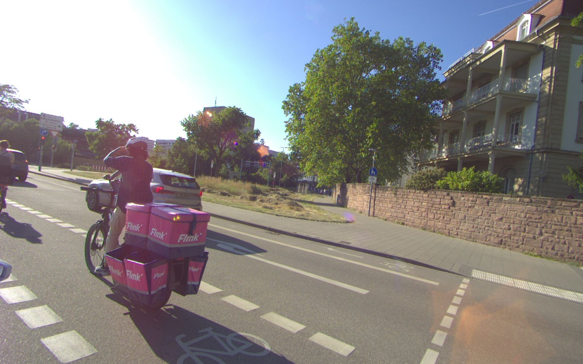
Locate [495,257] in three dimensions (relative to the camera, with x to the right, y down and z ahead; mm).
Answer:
(7185, 2299, 10650)

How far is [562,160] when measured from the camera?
72.5 feet

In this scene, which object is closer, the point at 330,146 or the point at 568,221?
the point at 568,221

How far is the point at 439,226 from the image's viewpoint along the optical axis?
615 inches

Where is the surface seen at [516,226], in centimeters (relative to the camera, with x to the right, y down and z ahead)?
(938, 145, 1254)

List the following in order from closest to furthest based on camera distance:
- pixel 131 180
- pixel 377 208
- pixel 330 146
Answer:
1. pixel 131 180
2. pixel 377 208
3. pixel 330 146

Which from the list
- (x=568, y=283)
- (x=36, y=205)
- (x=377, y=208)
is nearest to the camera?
(x=568, y=283)

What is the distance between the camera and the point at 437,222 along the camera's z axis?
15.8 meters

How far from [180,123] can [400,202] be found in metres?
33.0

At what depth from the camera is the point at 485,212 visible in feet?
44.8

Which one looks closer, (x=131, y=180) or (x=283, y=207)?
(x=131, y=180)

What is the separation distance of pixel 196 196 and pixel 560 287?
9.92 m

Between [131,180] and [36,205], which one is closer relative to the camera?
[131,180]

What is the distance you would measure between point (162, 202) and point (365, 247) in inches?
284

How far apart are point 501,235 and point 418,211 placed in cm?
450

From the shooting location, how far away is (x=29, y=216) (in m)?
7.55

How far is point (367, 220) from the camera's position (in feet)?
60.4

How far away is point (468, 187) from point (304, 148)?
23536 millimetres

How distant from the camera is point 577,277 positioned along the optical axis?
888 centimetres

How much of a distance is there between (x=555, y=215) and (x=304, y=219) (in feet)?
32.9

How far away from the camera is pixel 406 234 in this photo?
13.6 meters

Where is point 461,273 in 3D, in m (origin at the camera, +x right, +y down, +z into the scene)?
(4.36, 2.08, 7.75)

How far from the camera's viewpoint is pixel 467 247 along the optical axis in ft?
39.2
